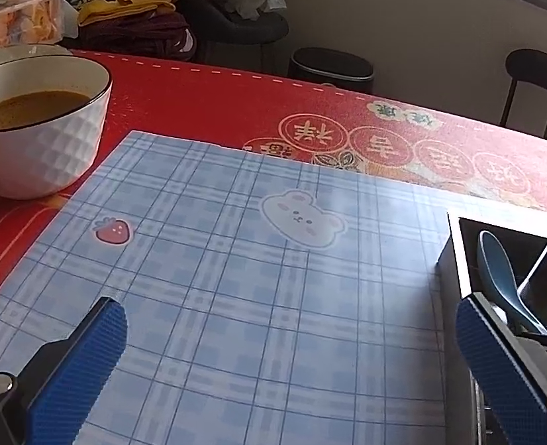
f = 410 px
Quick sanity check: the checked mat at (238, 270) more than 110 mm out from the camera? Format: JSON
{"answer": true}
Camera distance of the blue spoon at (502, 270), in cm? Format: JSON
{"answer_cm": 23.2}
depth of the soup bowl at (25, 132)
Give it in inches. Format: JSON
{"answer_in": 8.8}
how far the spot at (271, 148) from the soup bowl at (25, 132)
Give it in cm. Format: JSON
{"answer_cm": 22.2}
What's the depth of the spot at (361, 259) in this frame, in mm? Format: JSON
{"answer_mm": 278}
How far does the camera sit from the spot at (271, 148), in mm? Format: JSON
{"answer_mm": 378}
